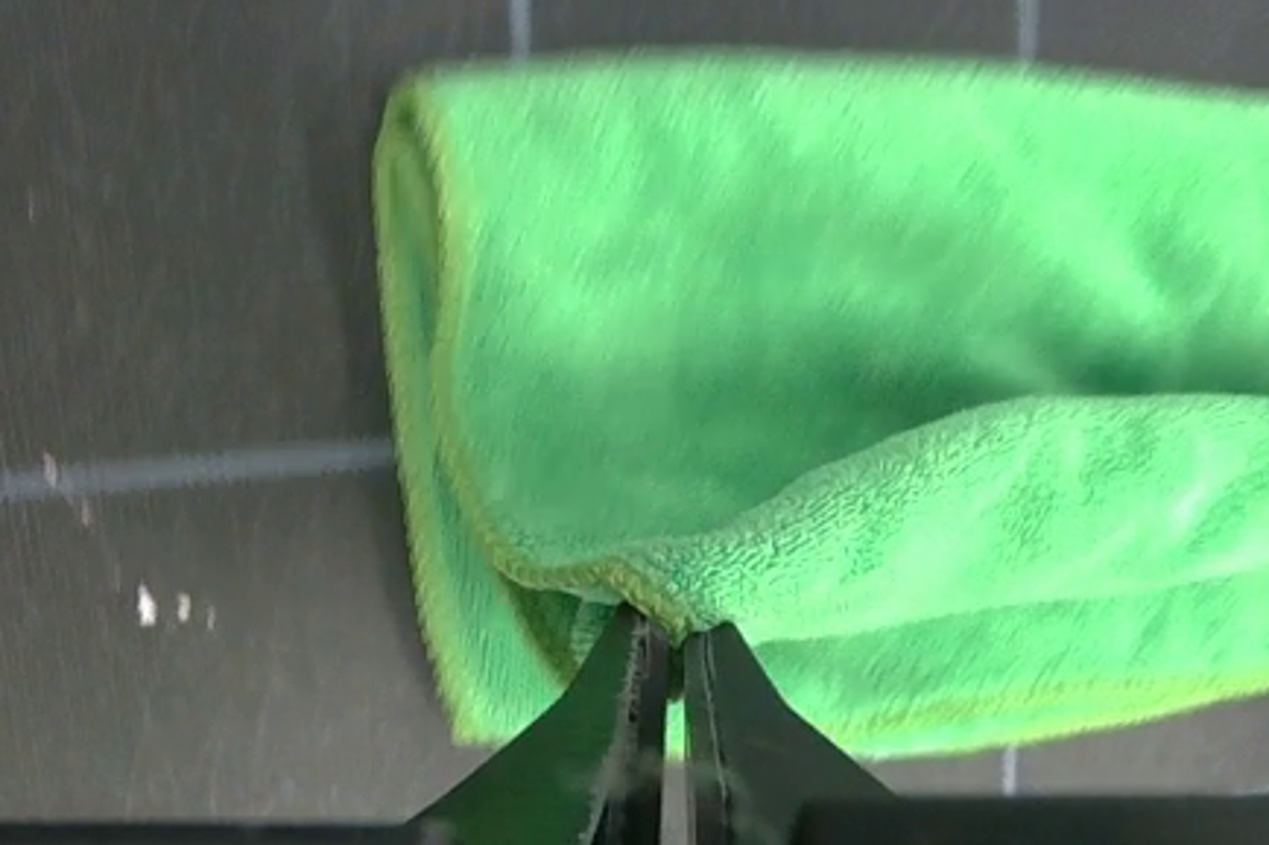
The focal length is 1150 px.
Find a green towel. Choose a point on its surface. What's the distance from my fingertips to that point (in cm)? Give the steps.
Where the fingertips would meet: pixel (672, 635), depth ≈ 14.9 cm
Green towel: pixel (711, 267), depth ≈ 19.4 cm
Ahead = object depth - fingertip depth = 19.4 - 14.9 = 4.5 cm
Right of the fingertips ≈ 0.6 cm
Down from the fingertips ≈ -5.6 cm
Straight-line distance = √(ahead² + right² + down²) = √(4.5² + 0.6² + (-5.6)²) = 7.2 cm
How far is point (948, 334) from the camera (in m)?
0.216
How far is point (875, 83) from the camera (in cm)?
19.8
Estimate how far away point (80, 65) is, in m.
0.175
